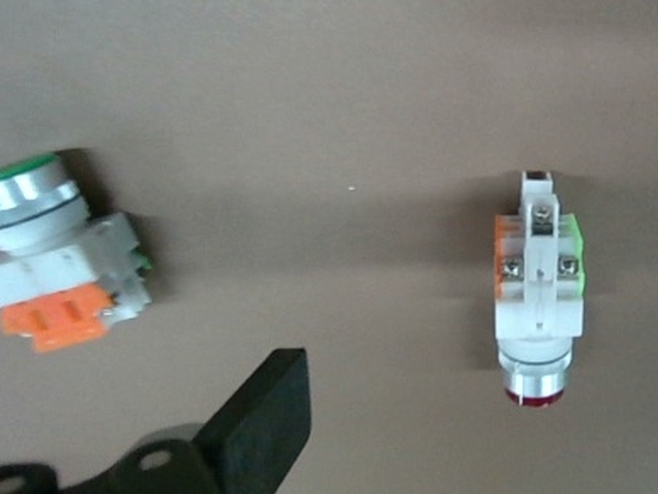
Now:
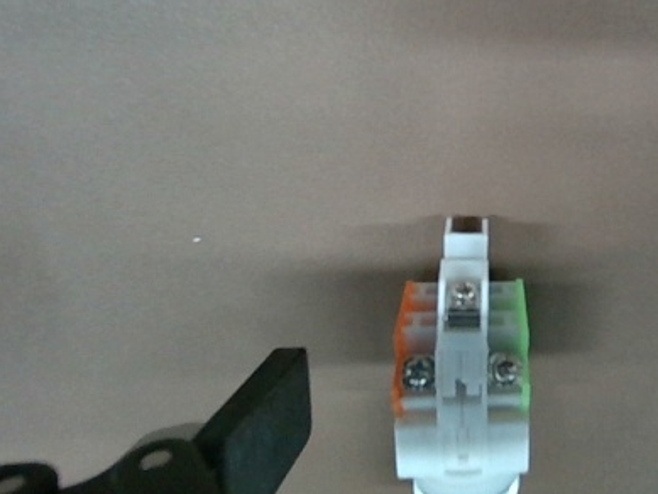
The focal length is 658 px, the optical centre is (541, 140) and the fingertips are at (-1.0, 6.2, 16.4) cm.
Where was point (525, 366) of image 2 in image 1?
[580, 263]
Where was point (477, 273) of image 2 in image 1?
[549, 202]
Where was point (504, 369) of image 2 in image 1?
[568, 264]
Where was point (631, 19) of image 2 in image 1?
[654, 23]
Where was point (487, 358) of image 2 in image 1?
[557, 255]
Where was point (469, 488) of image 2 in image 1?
[540, 350]
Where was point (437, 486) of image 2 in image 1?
[518, 349]
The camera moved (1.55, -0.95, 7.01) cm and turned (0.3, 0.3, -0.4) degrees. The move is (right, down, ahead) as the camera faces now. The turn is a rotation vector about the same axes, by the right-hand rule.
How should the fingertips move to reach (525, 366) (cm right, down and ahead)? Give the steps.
Same point in image 1: (580, 263)
Lens distortion: small
With the camera's turn undone = (580, 263) rotated by (-0.3, -0.3, 0.4) degrees = (576, 267)
Parallax in y = 267 - 366 = -99 px
Pixels from centre = 267 - 140 = 127 px
Depth = (focal length × move down - pixels from centre × move ahead) / parallax = (658 × (-0.95) - 127 × 7.01) / (-99) = (-625.1 - 890.27) / (-99) = -1515.37 / (-99) = 15.3 cm
Right of the camera = (x - centre x) × depth / focal length = (525 - 541) × 15.3 / 658 = -0.4 cm
Down from the camera = (y - centre y) × depth / focal length = (366 - 140) × 15.3 / 658 = 5.3 cm
Offset = (right, down, depth) - fingertips = (-0.4, 5.3, 15.3) - (-1.0, 6.2, 16.4) = (0.6, -0.9, -1.1) cm
Would closing now pinch that exact spot? yes
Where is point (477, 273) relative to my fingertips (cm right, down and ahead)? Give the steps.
Same point in image 1: (549, 202)
Lens distortion: small
With the camera's turn undone = (549, 202) rotated by (-0.3, -0.3, 0.4) degrees = (545, 206)
Parallax in x = 545 - 477 = 68 px
Pixels from centre = 545 - 541 = 4 px
Depth = (focal length × move right - pixels from centre × move ahead) / parallax = (658 × 1.55 - 4 × 7.01) / 68 = (1019.9 - 28.04) / 68 = 991.86 / 68 = 14.6 cm
Right of the camera = (x - centre x) × depth / focal length = (477 - 541) × 14.6 / 658 = -1.4 cm
Down from the camera = (y - centre y) × depth / focal length = (273 - 140) × 14.6 / 658 = 3.0 cm
Offset = (right, down, depth) - fingertips = (-1.4, 3.0, 14.6) - (-1.0, 6.2, 16.4) = (-0.4, -3.2, -1.8) cm
Would closing now pinch that exact spot? no
